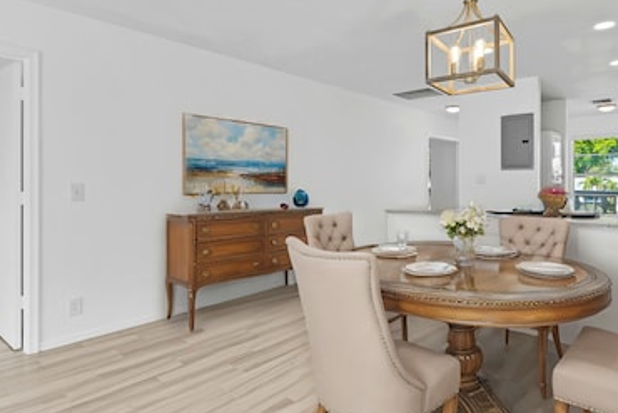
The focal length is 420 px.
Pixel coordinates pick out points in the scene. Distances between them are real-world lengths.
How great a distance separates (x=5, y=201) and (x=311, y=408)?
2759 mm

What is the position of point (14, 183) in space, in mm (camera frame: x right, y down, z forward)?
(-2114, -192, 3322)

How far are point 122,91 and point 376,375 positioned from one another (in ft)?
10.3

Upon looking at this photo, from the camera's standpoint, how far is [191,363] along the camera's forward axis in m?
3.03

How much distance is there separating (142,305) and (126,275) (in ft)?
1.02

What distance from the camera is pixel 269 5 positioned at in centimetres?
297

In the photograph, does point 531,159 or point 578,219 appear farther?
point 531,159

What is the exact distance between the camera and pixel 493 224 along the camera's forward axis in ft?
11.8

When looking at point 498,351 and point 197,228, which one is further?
point 197,228

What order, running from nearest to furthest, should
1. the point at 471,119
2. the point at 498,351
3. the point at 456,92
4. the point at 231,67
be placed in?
the point at 456,92 → the point at 498,351 → the point at 231,67 → the point at 471,119

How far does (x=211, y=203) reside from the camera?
417 centimetres

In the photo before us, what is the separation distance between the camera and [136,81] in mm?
3664

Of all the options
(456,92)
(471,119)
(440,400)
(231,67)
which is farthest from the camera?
(471,119)

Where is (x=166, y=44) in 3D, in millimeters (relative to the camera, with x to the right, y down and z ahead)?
(-1241, -1452, 3808)

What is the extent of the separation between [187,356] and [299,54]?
2805 mm

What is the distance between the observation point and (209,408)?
2444 millimetres

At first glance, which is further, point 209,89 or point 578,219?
point 209,89

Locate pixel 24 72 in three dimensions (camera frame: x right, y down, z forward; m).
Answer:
(-1.99, -0.97, 3.17)

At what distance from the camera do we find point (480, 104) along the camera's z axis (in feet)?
16.4

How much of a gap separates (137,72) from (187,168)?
0.92 m

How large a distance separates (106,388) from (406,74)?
3.97 m

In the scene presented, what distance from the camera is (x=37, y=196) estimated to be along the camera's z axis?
3.23 m

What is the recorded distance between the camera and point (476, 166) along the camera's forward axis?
507 cm
